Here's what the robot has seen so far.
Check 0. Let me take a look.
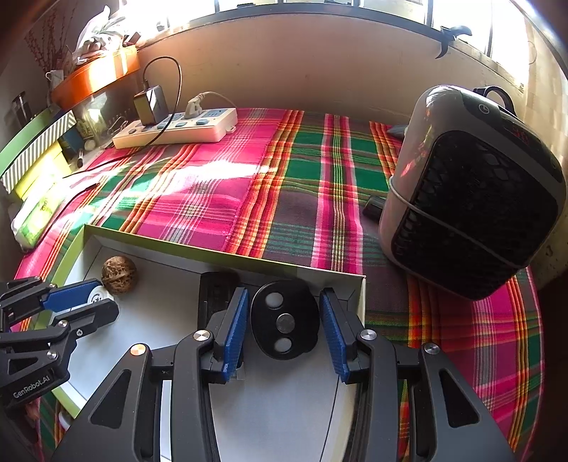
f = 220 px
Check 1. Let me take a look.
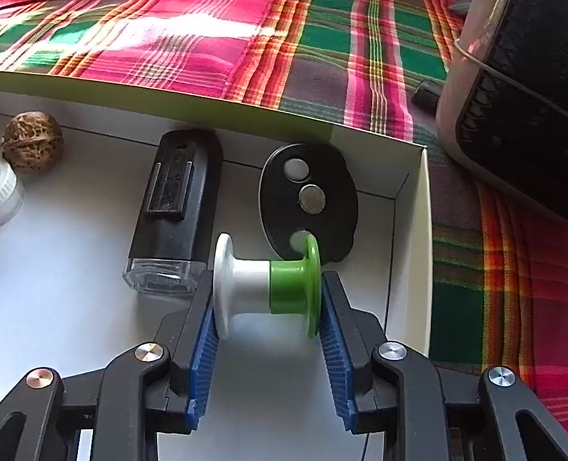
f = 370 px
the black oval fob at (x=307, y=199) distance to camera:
5 in
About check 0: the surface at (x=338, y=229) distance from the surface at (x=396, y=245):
2 in
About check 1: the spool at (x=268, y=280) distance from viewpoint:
4 in
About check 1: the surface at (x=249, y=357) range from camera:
5 in
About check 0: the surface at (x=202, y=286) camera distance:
5 in
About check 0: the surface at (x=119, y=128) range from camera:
15 in
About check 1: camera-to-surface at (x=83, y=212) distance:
6 in
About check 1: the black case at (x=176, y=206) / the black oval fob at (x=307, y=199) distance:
2 in
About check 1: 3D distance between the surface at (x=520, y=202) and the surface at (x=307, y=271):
5 in
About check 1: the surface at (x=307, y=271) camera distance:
4 in
